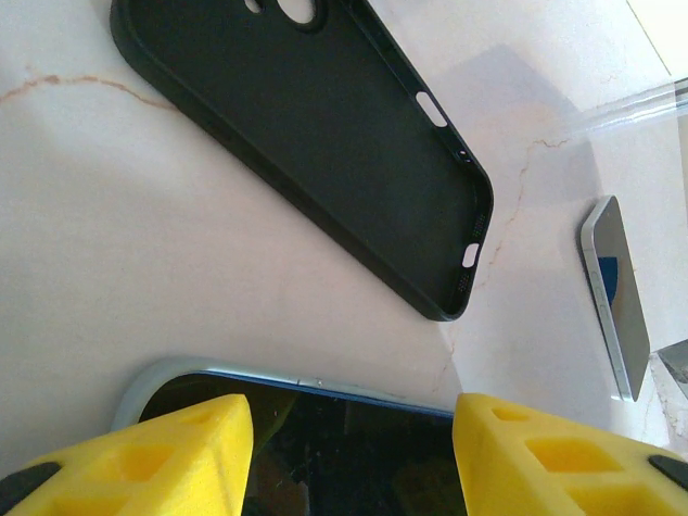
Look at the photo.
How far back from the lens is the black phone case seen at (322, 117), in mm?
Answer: 135 millimeters
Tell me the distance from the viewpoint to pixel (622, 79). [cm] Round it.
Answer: 41 centimeters
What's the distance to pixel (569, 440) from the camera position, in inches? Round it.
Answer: 3 inches
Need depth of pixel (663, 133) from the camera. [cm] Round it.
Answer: 52 centimeters
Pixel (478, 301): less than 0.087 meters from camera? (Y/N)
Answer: N
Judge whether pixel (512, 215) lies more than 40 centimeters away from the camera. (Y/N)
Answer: N
